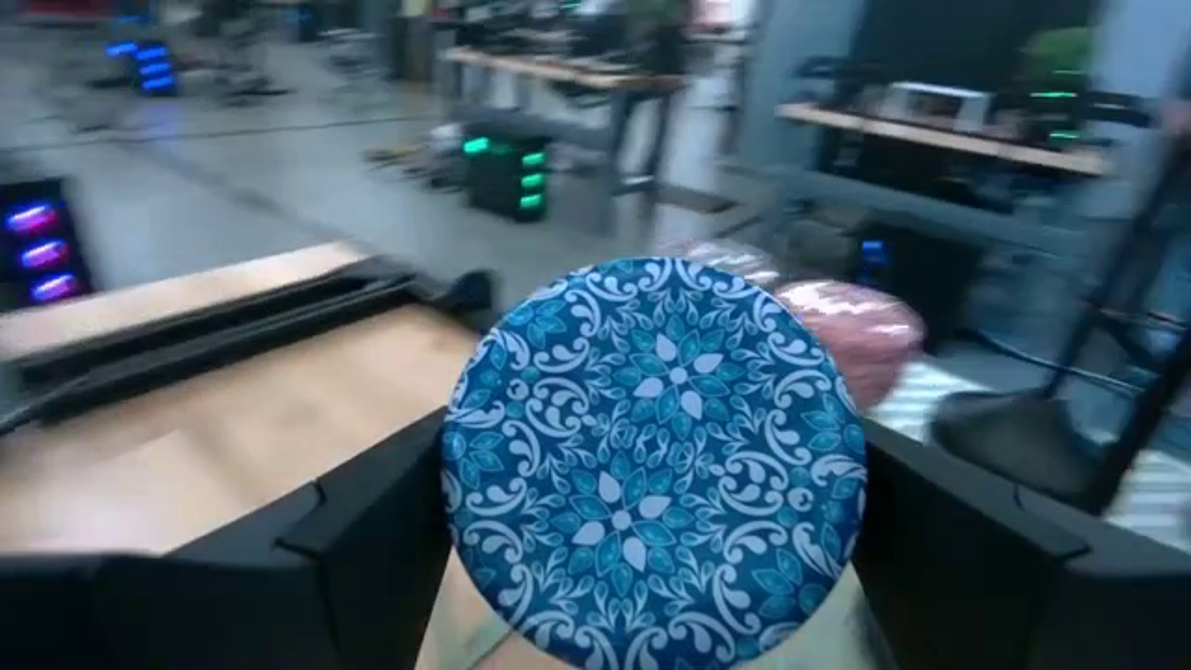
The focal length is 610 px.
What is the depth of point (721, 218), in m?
3.82
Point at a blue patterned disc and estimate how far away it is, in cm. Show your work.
Pixel: (655, 438)
Edge pixels: (443, 463), (866, 463)
Size in the image = 866 - 443 = 423 px
True size: about 6.0 cm
Distance from the camera = focal length * true size / size in the image = 610 * 6.0 / 423 = 8.7 cm
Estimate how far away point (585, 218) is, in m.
3.58
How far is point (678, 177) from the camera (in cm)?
417.3
